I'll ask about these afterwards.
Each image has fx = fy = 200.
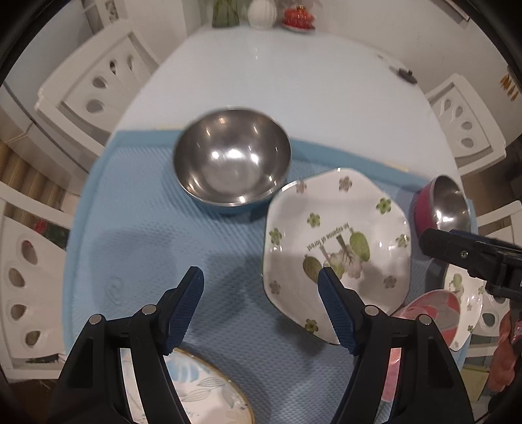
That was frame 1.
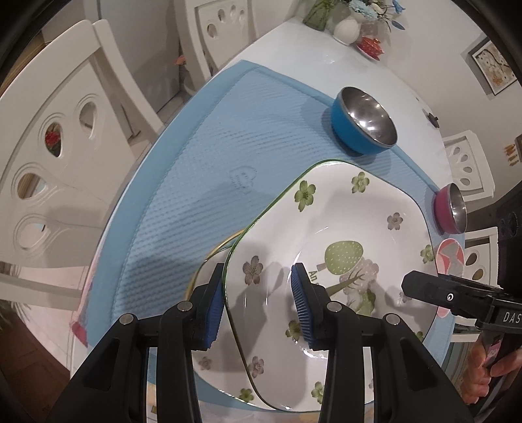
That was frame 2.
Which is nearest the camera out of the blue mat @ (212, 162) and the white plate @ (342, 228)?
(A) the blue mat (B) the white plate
(B)
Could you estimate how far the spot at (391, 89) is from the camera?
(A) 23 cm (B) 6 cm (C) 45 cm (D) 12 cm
(C)
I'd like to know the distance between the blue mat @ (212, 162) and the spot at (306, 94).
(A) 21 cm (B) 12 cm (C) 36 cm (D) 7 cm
(A)
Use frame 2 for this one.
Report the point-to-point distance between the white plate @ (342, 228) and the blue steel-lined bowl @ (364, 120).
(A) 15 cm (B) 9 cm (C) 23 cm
(C)
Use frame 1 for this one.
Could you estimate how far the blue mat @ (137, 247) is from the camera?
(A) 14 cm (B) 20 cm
(B)
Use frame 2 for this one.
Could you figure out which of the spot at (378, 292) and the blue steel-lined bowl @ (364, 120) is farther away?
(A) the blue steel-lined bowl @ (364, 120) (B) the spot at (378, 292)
(A)
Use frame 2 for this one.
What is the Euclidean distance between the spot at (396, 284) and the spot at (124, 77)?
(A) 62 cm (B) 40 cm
(B)
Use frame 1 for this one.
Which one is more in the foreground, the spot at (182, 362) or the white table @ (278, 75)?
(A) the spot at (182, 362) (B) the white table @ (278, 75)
(A)
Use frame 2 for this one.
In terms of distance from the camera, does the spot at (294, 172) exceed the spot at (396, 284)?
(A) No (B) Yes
(B)
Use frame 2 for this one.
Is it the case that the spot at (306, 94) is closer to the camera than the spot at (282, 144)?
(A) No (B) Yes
(A)
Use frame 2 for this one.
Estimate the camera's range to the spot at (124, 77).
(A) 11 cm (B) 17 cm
(B)
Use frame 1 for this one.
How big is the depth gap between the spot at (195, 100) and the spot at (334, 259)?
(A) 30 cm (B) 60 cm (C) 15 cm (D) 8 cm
(D)
